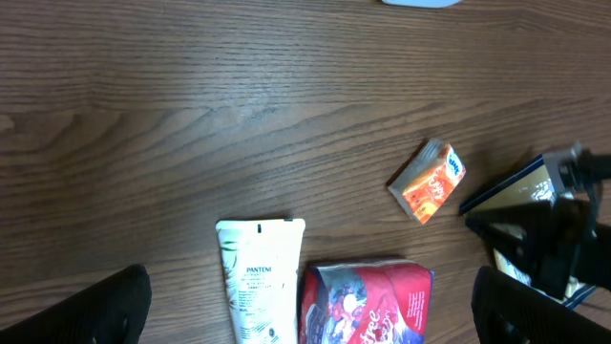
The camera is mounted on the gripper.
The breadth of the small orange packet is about 51mm.
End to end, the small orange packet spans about 75mm.
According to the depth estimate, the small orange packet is 302mm from the camera.
